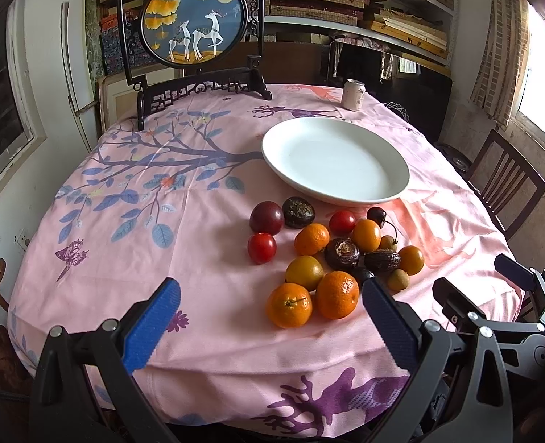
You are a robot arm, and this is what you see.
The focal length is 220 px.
closest to lens, the spot at pixel (442, 184) or the spot at pixel (303, 276)	the spot at pixel (303, 276)
real distance the spot at pixel (291, 169) to the spot at pixel (206, 247)	18.1 centimeters
camera-to-spot at pixel (335, 34) distance	100.7 centimeters
further back: the spot at pixel (206, 247) or the spot at pixel (291, 169)	the spot at pixel (291, 169)
which nearer the spot at pixel (239, 58) vs the spot at pixel (241, 385)	the spot at pixel (241, 385)
